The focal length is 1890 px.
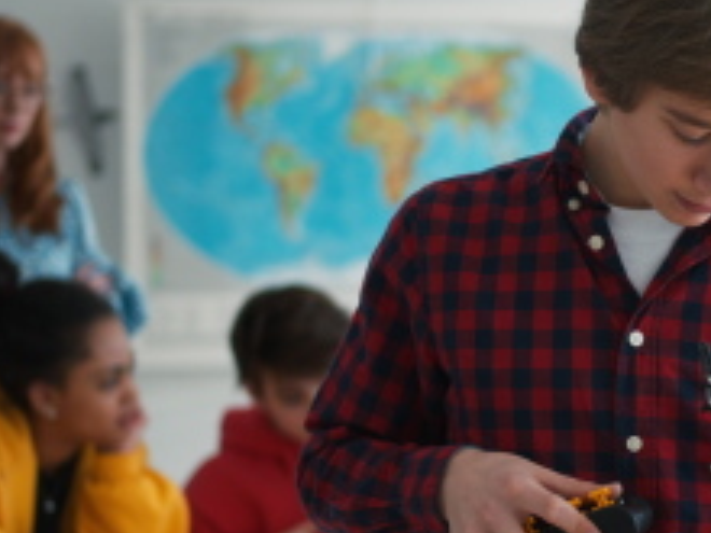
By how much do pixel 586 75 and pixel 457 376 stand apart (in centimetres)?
21

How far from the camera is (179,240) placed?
5645mm

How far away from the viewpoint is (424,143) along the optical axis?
566 cm

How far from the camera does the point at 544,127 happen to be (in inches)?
223

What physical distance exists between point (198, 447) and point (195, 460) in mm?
42

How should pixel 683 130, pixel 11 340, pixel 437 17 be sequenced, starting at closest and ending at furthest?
pixel 683 130
pixel 11 340
pixel 437 17

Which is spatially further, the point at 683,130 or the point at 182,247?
the point at 182,247

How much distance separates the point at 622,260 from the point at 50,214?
8.20ft

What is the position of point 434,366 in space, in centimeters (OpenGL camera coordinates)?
(5, -7, -128)

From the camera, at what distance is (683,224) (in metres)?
1.19

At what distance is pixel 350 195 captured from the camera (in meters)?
5.67

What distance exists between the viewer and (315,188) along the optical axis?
5663 millimetres

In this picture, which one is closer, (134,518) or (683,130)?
(683,130)

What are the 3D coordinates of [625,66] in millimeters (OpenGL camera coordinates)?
(163, 122, -1143)

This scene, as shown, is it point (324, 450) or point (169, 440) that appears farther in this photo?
point (169, 440)

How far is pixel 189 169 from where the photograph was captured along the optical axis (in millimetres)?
5638

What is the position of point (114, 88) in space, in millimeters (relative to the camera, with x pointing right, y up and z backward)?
(-709, 526, -5744)

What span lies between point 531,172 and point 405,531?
10.0 inches

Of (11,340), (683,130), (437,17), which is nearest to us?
(683,130)

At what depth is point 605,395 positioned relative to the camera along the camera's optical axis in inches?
47.2

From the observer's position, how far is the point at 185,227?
5645 millimetres

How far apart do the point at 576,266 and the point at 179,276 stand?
4.47m

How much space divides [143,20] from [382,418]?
442 centimetres
